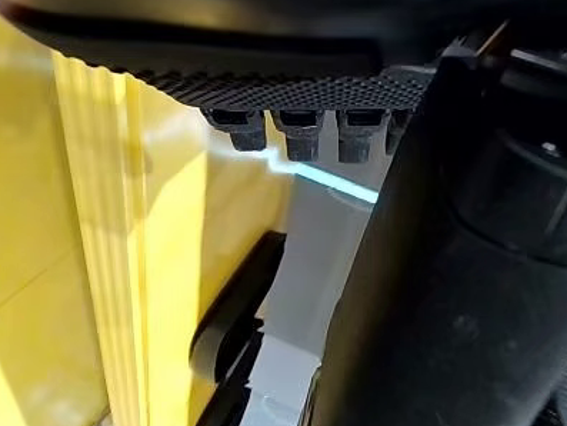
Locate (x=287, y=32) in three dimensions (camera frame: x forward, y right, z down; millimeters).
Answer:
(52, 1, -22)

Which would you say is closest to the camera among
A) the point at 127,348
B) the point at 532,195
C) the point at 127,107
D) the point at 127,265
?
the point at 532,195

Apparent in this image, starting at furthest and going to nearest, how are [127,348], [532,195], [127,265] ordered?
1. [127,348]
2. [127,265]
3. [532,195]

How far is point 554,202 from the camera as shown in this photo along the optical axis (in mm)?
47

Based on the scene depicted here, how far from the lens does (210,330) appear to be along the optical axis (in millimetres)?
617

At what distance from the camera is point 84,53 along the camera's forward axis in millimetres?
67

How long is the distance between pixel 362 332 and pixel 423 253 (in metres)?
0.020

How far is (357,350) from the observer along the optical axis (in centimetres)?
7.3

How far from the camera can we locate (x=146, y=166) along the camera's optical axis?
1.171 feet

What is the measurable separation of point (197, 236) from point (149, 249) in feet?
0.292

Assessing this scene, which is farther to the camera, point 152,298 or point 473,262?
point 152,298

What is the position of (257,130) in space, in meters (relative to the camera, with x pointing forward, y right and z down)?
(0.125, -0.007, -0.024)

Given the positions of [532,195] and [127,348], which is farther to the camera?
[127,348]

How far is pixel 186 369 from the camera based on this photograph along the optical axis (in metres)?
0.674

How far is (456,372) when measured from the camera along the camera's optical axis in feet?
0.207

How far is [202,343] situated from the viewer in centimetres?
62.7

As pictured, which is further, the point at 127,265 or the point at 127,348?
the point at 127,348

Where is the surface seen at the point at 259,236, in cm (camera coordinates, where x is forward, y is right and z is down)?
(72.2, -3.7, 3.8)

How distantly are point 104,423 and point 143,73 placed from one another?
4.802ft

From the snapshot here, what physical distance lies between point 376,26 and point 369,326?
0.045m

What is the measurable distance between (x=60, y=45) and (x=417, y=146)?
0.054 metres

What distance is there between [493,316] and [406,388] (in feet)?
0.066

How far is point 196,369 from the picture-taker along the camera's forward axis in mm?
664
